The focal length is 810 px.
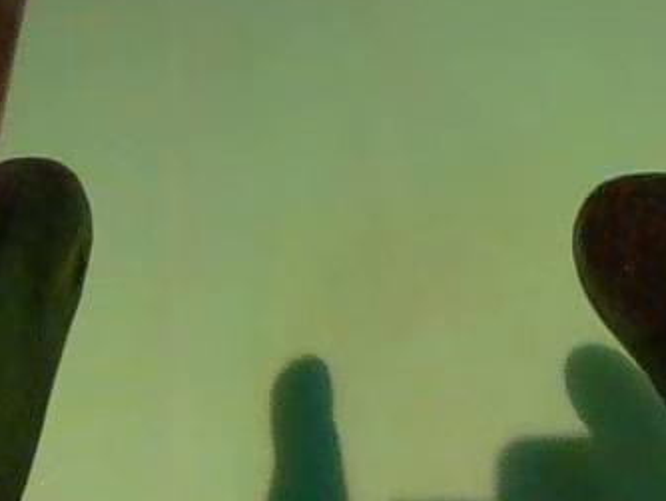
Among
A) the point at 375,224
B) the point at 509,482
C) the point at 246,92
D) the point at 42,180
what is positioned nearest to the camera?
the point at 42,180

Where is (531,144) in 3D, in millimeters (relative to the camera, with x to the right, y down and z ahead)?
(57, -31, 237)

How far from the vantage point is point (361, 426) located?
204 millimetres

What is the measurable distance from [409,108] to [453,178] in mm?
34

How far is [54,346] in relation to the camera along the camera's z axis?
0.092m

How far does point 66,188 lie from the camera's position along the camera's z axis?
9.6cm

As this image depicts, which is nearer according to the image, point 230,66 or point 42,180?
point 42,180

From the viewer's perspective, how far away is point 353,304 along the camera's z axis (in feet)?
0.729

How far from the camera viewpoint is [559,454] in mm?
188

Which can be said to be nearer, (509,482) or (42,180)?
(42,180)

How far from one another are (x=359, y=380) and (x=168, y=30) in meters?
0.180

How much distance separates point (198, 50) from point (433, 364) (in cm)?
16.4

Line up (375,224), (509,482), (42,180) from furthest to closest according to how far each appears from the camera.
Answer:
(375,224), (509,482), (42,180)

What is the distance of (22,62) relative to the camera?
33.7cm

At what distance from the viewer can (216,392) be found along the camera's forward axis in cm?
21.9

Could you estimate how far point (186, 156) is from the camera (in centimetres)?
27.3

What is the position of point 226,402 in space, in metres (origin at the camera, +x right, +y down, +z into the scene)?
(-0.028, 0.039, 0.217)

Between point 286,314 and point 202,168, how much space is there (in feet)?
0.223

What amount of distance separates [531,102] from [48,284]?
18.9cm

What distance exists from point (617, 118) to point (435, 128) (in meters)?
0.052

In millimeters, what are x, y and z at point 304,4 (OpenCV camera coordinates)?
(-11, -95, 306)

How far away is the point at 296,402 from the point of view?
212mm

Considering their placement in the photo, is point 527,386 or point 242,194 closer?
point 527,386
